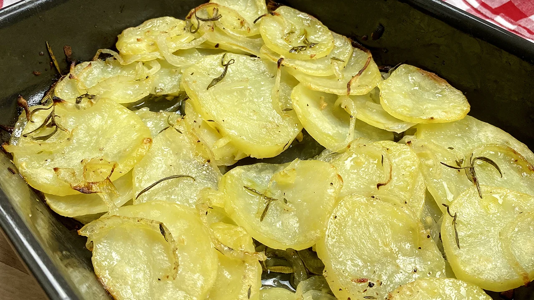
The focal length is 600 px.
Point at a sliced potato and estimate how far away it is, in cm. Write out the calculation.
Location: (80, 147)
Endpoints: (13, 161), (149, 133)
Span in pixels = √((149 − 13)² + (161 − 133)²) = 139 px
Physical span ≈ 6.2 cm
Distance = focal length × physical span / span in pixels = 600 × 6.2 / 139 = 26.8 cm
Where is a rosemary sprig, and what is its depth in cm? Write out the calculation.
Location: (472, 170)
Endpoints: (439, 162), (502, 174)
Span in pixels = √((502 − 439)² + (174 − 162)²) = 64 px
Physical span ≈ 2.9 cm
Distance = focal length × physical span / span in pixels = 600 × 2.9 / 64 = 27.2 cm
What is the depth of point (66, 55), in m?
0.314
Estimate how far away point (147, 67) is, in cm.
31.5
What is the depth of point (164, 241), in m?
0.243
